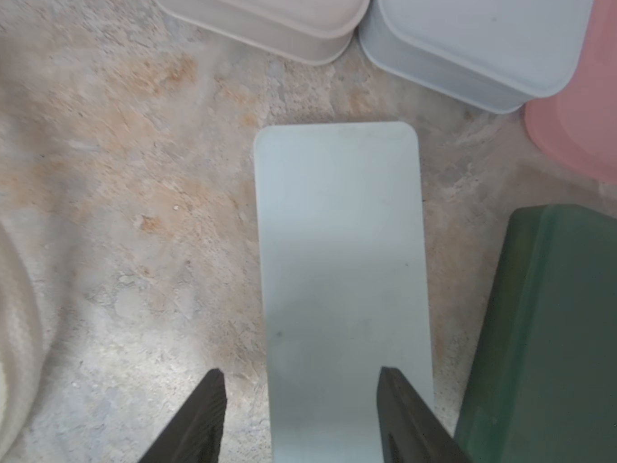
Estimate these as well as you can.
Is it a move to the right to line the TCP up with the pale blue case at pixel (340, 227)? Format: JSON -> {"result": true}
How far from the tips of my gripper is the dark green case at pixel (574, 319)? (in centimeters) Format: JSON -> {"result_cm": 12.2}
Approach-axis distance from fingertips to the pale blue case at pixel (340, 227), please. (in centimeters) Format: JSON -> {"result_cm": 4.5}
